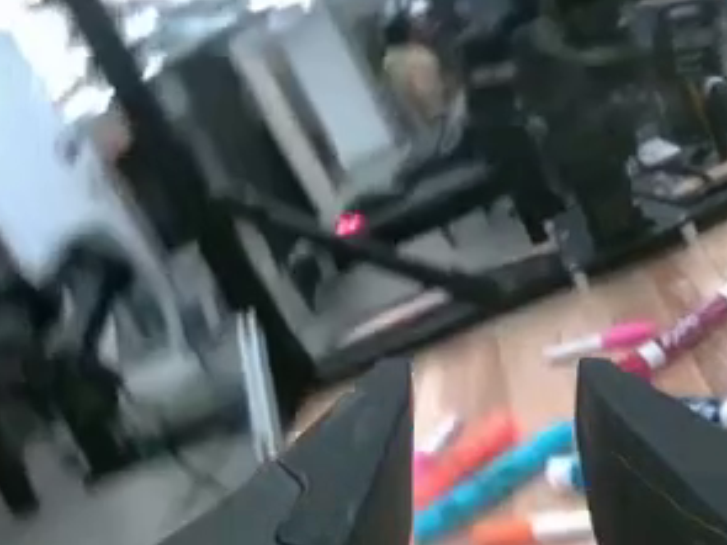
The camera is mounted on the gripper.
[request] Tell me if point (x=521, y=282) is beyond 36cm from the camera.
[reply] Yes.
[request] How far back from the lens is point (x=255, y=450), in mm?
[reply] Depth: 749mm.
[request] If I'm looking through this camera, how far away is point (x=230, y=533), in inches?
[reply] Depth: 2.5in.
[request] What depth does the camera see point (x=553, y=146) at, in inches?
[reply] 28.4in.
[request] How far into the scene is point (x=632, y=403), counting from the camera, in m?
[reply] Roughly 0.088m.
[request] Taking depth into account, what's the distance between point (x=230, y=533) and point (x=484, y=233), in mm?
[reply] It comes to 1141mm.
